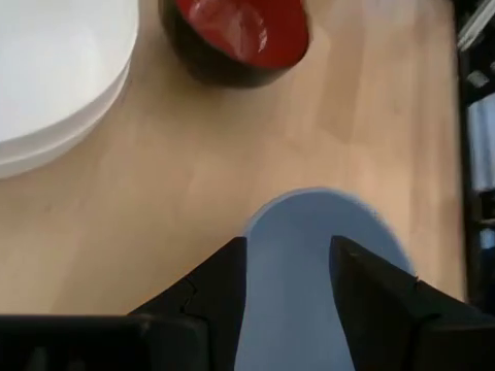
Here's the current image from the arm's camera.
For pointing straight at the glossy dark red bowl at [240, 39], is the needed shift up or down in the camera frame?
Up in the wrist-cam view.
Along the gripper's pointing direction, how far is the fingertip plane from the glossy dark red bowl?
18.9 centimetres ahead.
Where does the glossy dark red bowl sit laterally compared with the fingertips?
Just about 2.1 centimetres to the left.
